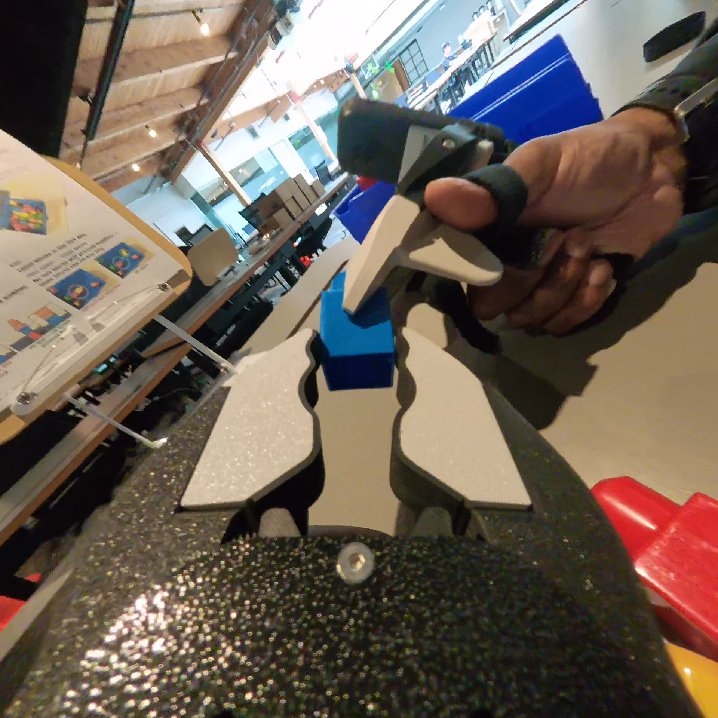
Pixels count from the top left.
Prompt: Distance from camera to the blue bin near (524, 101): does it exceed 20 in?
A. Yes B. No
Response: B.

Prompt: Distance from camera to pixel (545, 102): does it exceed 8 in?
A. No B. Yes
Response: B.

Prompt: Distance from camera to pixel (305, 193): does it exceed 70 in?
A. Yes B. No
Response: A.

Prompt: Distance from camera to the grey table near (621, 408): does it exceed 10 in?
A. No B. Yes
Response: A.

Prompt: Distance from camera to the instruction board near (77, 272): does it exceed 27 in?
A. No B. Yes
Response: A.

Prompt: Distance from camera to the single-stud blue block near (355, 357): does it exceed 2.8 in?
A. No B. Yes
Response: B.

